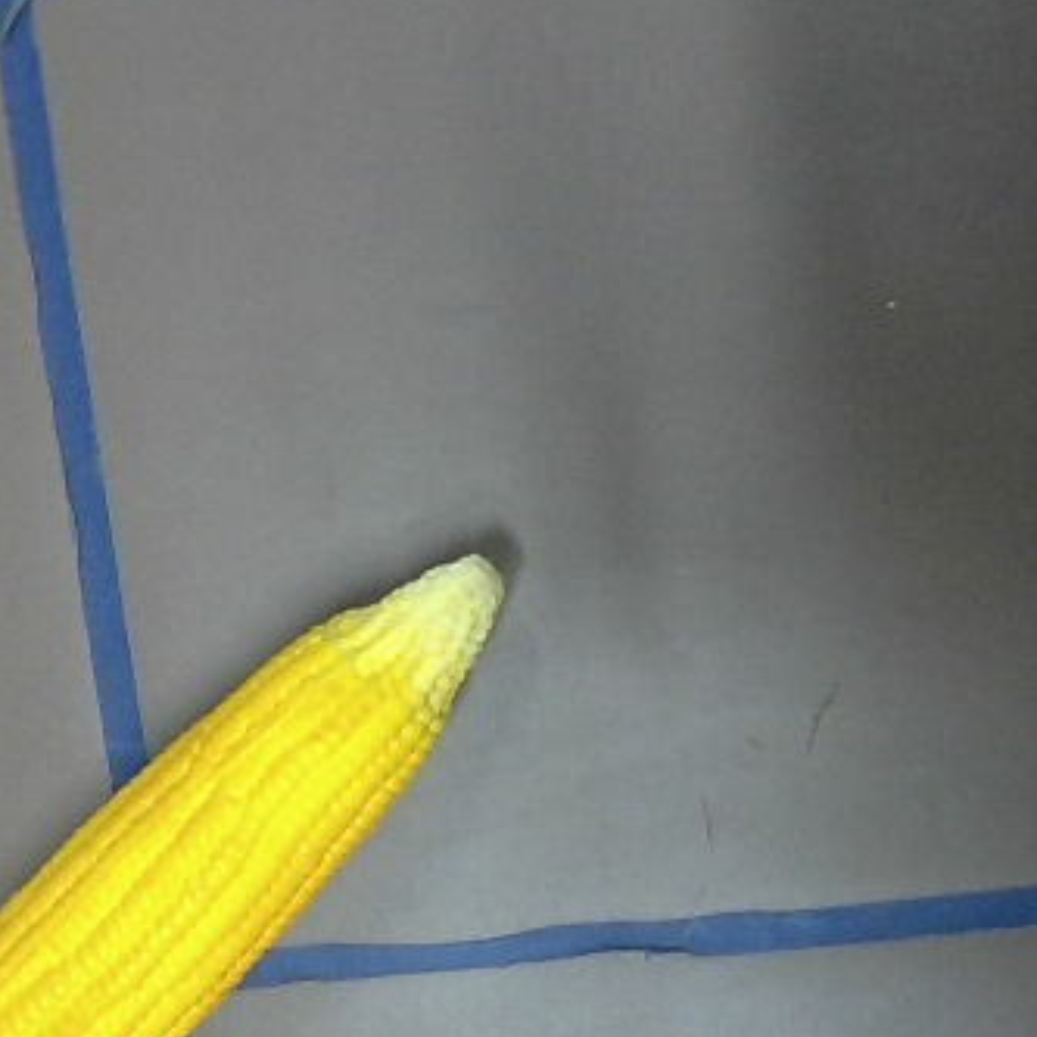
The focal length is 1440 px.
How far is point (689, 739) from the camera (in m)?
0.354
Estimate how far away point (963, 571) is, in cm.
34.5
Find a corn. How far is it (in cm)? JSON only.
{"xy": [185, 879], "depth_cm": 31.9}
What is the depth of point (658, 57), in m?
0.330
